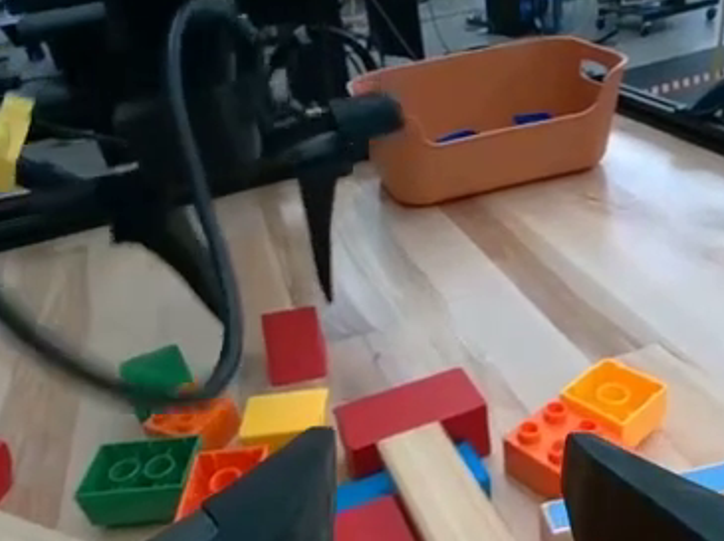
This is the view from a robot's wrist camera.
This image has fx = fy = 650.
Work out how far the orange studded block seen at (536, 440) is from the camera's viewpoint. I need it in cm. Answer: about 26 cm
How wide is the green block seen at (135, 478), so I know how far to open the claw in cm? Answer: about 4 cm
